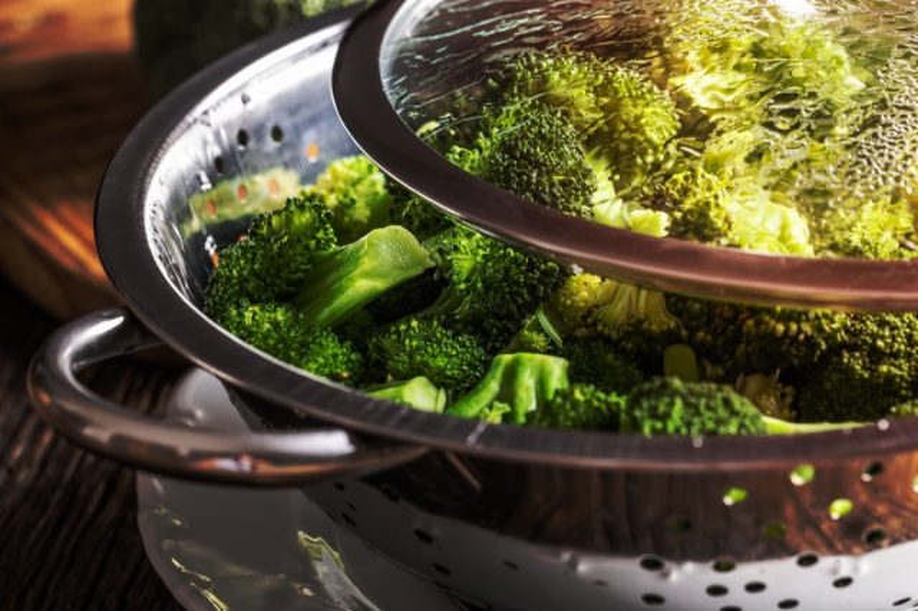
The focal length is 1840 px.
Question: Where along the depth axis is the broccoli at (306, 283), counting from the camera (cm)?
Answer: Depth: 46.3 cm.

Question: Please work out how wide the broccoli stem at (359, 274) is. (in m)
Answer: Somewhere near 0.015 m.

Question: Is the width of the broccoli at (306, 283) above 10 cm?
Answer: No

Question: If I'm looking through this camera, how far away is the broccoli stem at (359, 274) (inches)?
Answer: Its depth is about 17.7 in.

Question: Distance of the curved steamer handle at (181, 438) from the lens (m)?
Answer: It's roughly 0.363 m from the lens.

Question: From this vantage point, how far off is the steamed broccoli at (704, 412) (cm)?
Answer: The depth is 37.6 cm.

